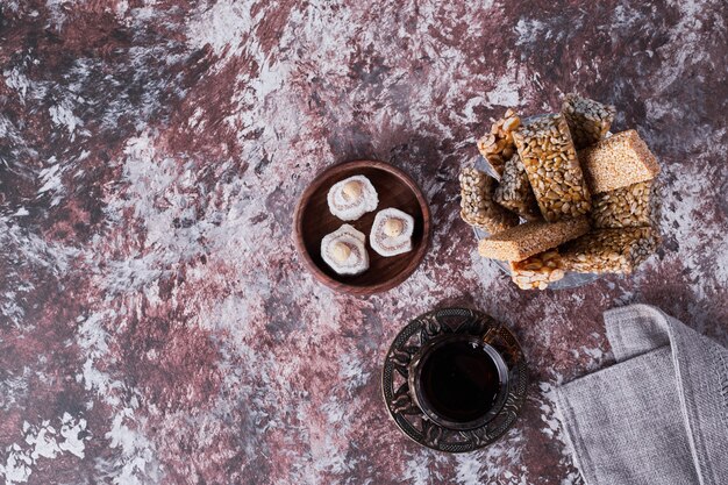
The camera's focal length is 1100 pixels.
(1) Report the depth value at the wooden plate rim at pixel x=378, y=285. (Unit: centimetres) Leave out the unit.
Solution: 88.8
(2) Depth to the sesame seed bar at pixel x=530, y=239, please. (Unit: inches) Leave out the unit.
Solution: 29.1
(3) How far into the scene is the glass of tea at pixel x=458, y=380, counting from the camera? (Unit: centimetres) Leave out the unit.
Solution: 88.8
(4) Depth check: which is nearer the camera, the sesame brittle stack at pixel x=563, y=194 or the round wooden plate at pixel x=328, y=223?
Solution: sesame brittle stack
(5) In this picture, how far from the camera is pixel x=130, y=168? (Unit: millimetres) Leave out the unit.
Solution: 946
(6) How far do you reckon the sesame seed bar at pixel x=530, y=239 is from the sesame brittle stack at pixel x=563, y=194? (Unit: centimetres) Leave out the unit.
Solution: 4.3
